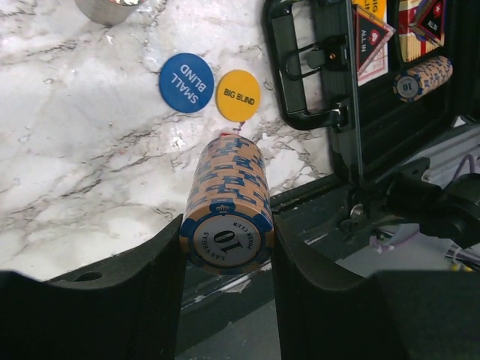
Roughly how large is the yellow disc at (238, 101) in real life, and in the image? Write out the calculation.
Physical size ≈ 4.7 cm
Opposite edges: (238, 70), (238, 121)
Apparent size = 121 - 70 = 51 px
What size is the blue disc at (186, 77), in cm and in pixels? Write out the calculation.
Physical size ≈ 4.8 cm
Opposite edges: (186, 53), (186, 112)
Apparent size = 112 - 53 = 59 px
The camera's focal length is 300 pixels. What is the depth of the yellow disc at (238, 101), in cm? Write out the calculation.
Depth = focal length * physical size / apparent size = 300 * 4.7 / 51 = 27.6 cm
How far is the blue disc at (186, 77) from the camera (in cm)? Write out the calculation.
Depth = focal length * physical size / apparent size = 300 * 4.8 / 59 = 24.4 cm
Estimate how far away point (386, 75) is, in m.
0.35
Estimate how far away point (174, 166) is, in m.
0.27
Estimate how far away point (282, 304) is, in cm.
10.3
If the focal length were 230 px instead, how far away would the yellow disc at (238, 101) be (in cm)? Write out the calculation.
Depth = focal length * physical size / apparent size = 230 * 4.7 / 51 = 21.2 cm
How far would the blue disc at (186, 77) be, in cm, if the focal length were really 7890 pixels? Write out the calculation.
Depth = focal length * physical size / apparent size = 7890 * 4.8 / 59 = 641.9 cm
